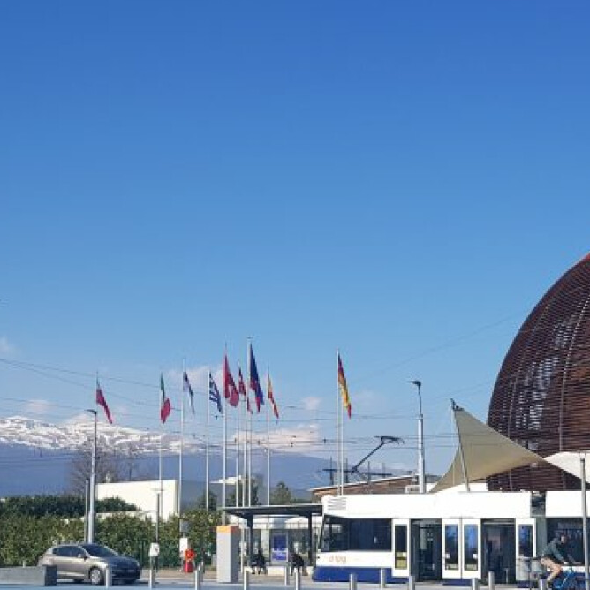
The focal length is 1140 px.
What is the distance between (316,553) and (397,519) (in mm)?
4778

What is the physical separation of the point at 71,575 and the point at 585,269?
85.5ft

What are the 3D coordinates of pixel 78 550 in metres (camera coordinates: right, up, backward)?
(-8.01, -9.45, -42.21)

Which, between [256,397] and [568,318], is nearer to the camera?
[568,318]

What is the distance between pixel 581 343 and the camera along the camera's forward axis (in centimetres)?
4825

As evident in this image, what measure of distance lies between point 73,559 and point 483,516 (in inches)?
591

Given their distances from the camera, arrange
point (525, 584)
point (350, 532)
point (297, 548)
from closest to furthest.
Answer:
point (525, 584)
point (350, 532)
point (297, 548)

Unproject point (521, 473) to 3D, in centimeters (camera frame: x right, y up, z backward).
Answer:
(967, -763, -4859)

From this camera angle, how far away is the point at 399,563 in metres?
41.1

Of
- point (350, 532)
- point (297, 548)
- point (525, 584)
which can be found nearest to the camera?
point (525, 584)

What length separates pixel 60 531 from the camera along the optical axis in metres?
59.6

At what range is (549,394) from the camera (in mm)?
48713

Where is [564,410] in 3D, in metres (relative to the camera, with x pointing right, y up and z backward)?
(11.25, -4.81, -47.51)

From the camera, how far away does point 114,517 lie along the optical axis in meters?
60.8

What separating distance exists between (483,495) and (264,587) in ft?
26.8

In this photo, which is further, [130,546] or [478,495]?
[130,546]

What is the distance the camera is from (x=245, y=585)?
34.9m

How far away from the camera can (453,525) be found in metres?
40.0

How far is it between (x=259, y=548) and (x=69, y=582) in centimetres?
1085

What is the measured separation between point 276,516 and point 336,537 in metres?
10.8

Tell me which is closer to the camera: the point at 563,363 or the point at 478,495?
the point at 478,495

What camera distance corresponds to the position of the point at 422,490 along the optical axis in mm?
49373

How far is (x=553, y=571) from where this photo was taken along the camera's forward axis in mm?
29491
